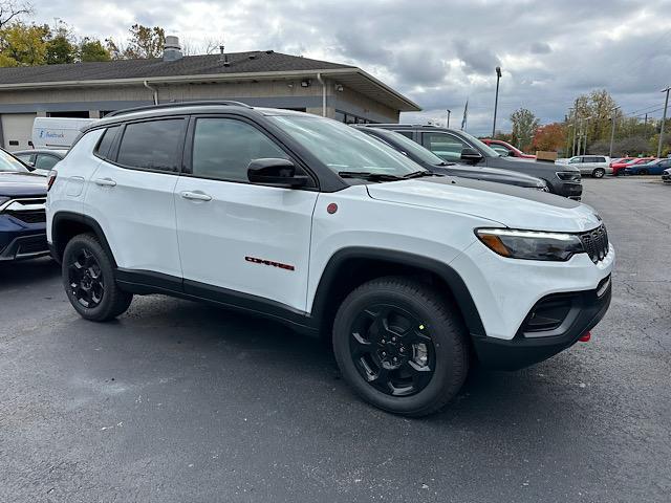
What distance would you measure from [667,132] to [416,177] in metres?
82.5

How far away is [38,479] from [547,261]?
2707mm

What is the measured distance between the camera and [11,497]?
87.5 inches

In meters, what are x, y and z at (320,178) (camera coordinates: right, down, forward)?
(-0.09, -0.45, 2.99)

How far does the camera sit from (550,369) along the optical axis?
3535 mm

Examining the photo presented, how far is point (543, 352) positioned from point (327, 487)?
1.27 m

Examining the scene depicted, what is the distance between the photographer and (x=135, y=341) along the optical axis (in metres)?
4.02

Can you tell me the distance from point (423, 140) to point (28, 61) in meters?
43.9

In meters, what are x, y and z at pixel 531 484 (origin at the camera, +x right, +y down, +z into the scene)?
(0.94, 1.12, 2.33)

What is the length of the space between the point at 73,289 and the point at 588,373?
437 centimetres

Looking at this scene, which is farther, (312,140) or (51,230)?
(51,230)

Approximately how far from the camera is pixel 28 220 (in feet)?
18.2

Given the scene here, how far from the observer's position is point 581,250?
2.53m

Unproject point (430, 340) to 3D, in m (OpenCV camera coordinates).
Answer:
(0.52, 0.49, 2.69)

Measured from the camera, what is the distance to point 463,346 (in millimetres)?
2641

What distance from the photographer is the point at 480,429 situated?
280 cm

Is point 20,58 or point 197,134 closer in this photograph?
point 197,134

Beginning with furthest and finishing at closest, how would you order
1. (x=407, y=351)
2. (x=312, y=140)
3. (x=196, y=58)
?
(x=196, y=58)
(x=312, y=140)
(x=407, y=351)

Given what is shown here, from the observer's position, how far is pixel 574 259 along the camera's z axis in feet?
8.16

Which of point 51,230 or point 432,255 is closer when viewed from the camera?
point 432,255

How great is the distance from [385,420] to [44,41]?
50854mm

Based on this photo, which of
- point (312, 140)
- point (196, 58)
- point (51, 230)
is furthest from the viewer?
point (196, 58)

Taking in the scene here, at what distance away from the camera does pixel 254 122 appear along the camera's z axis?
11.0 ft
